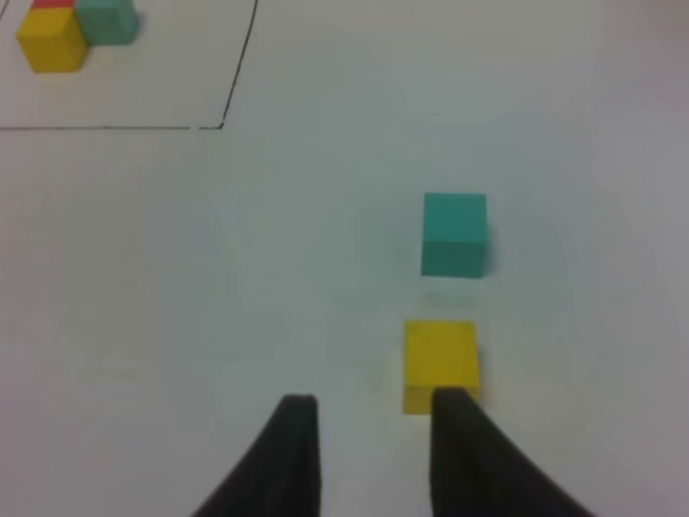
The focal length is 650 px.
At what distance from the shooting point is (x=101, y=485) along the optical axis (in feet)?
1.17

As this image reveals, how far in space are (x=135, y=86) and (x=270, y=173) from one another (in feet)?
0.55

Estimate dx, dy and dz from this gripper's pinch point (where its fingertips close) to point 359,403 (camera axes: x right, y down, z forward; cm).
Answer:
(0.5, 5.3, 26.0)

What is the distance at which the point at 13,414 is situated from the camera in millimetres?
384

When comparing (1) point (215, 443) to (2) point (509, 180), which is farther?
(2) point (509, 180)

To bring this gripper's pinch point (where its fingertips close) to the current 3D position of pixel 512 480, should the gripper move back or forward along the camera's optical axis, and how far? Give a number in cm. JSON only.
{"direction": "back", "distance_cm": 3.5}

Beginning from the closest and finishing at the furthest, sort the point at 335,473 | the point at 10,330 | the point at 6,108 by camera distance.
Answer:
the point at 335,473 < the point at 10,330 < the point at 6,108

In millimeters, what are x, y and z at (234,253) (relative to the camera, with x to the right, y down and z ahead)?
(-78, -4, 452)

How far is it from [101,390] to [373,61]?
356 mm

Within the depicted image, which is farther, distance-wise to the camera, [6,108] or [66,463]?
[6,108]

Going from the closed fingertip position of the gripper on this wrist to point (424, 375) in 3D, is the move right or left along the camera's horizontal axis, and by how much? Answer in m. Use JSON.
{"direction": "right", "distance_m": 0.040}

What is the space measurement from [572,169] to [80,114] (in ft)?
1.30

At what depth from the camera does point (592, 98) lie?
53.7 cm

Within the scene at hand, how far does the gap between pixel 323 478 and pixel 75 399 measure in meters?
0.15

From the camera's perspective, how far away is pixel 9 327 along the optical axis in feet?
1.38

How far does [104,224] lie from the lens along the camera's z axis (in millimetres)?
474

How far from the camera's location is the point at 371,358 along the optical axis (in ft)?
1.31

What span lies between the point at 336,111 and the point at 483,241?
199 millimetres

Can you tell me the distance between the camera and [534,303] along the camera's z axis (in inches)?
16.44

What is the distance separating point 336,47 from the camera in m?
0.59

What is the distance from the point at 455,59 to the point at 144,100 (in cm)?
27.0

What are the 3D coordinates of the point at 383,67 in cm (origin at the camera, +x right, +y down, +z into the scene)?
(3.2, -16.8, 57.4)

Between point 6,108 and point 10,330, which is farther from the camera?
point 6,108

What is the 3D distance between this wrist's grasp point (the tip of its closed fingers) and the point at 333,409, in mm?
264

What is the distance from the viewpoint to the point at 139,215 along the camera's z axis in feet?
1.57

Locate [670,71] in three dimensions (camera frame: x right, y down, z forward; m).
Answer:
(0.270, -0.157, 0.554)

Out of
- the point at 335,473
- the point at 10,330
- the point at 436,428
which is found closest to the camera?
the point at 436,428
